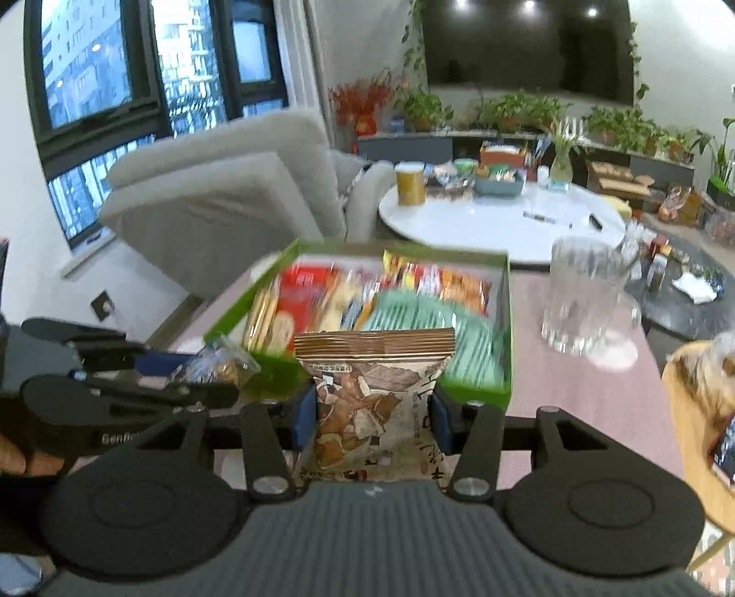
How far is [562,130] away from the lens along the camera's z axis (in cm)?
182.7

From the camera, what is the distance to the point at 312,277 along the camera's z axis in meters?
0.385

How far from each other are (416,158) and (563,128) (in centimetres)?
108.0

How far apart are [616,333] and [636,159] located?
7.576ft

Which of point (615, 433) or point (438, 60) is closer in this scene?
point (615, 433)

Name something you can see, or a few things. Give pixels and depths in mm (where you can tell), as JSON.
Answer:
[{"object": "brown snack packet", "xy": [375, 394], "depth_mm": 126}, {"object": "glass jug", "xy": [584, 299]}]

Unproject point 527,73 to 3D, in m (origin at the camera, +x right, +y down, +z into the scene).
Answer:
(1.070, -1.597, 1.745)

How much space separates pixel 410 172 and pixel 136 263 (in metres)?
1.023

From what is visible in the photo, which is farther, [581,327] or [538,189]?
[538,189]

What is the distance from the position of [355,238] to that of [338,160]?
214 mm

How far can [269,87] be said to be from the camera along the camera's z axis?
184.0 cm

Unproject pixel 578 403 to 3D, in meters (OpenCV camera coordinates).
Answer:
(0.192, 0.089, 0.265)

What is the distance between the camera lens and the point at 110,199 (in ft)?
2.042

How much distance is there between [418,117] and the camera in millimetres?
2064

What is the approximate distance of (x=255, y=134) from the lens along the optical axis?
1.853 feet

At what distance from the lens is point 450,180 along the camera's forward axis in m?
1.046

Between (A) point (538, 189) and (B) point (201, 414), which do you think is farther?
(A) point (538, 189)

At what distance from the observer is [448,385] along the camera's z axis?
228 mm
